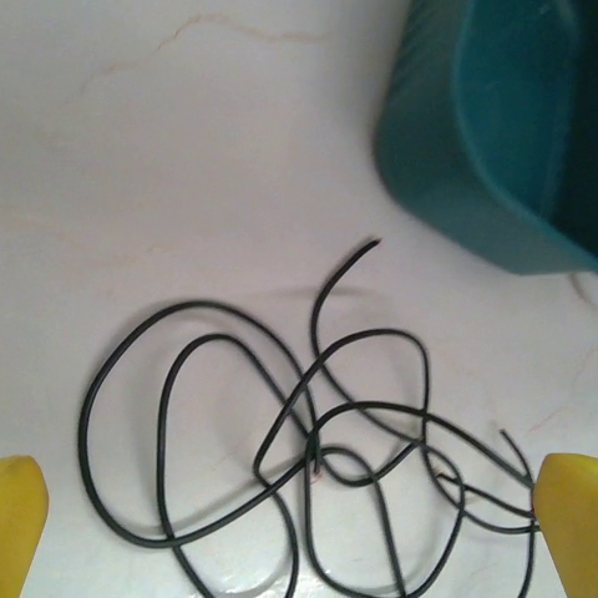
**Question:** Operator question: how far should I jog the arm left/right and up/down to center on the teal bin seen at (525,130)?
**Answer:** 15.3 cm to the right, then 3.4 cm up

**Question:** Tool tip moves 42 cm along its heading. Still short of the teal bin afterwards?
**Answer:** no

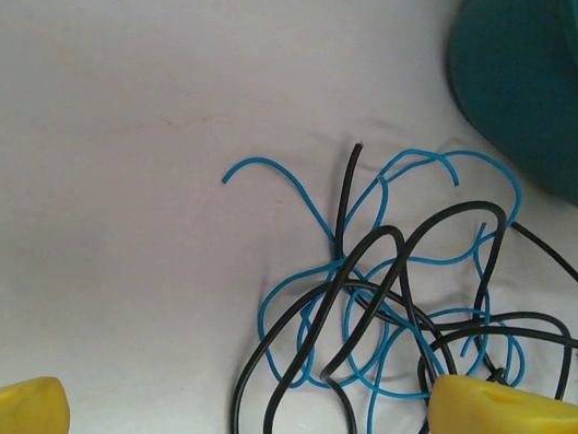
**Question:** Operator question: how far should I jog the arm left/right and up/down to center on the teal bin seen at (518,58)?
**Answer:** 10.7 cm to the right, then 6.3 cm up

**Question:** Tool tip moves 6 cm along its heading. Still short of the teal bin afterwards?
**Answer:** yes

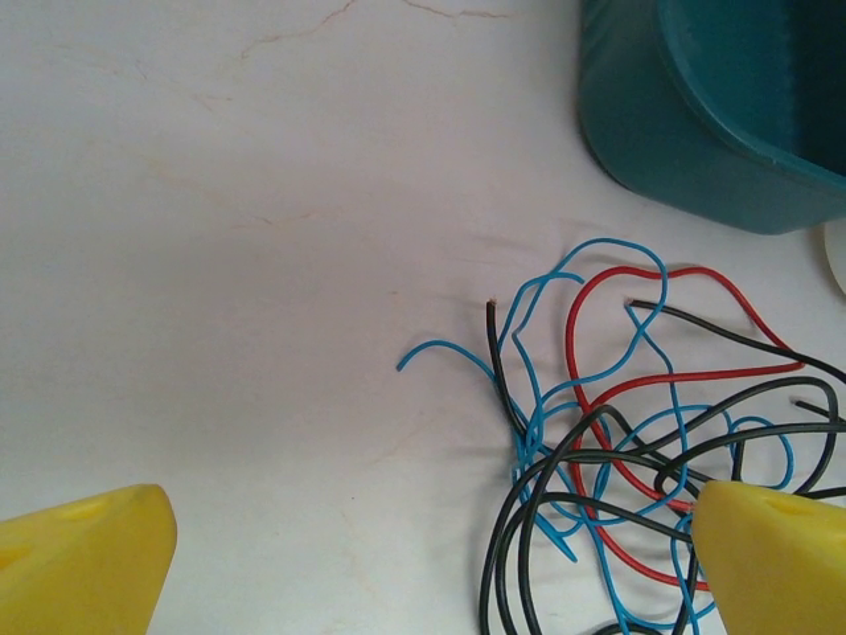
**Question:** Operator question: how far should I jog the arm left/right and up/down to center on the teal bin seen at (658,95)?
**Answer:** 8.3 cm to the right, then 6.3 cm up

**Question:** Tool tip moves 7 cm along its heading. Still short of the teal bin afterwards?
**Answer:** yes

